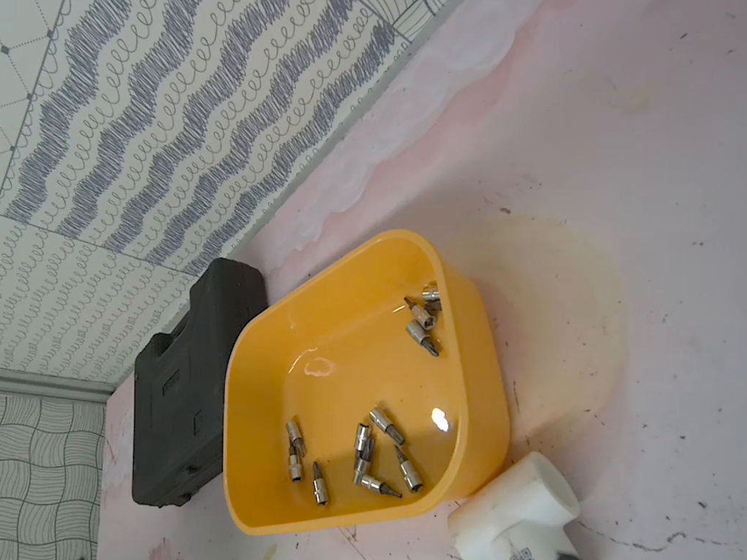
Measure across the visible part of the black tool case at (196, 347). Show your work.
Actual size ≈ 26.7 cm
Opposite edges: (154, 504), (221, 258)
Size in pixels = √((221 − 154)² + (504 − 258)²) = 255 px
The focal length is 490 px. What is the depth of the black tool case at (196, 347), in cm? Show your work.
Depth = focal length × actual size ÷ size in pixels = 490 × 26.7 ÷ 255 = 51.3 cm
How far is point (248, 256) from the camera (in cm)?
60.7
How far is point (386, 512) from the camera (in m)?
0.270
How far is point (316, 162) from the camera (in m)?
0.548
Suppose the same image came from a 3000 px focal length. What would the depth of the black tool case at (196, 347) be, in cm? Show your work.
Depth = focal length × actual size ÷ size in pixels = 3000 × 26.7 ÷ 255 = 314.1 cm
